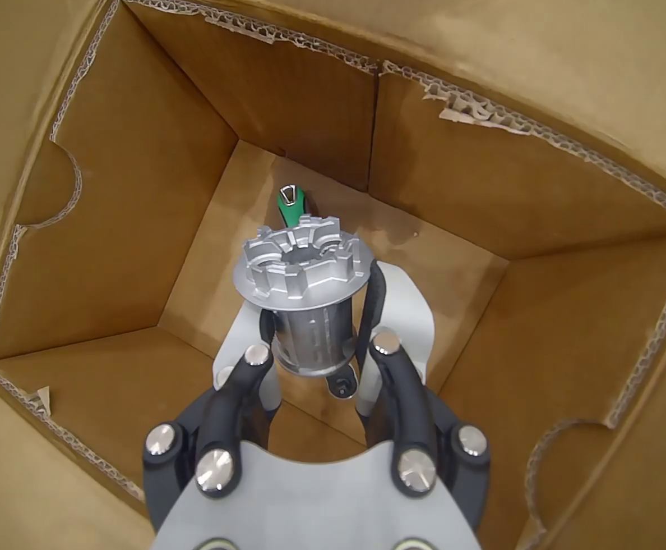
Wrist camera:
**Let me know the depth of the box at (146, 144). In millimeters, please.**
182

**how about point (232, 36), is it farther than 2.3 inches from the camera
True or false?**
True

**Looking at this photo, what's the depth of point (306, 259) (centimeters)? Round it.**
11

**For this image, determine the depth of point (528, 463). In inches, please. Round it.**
5

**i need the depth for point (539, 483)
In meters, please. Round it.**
0.12

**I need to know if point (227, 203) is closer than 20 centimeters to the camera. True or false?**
False

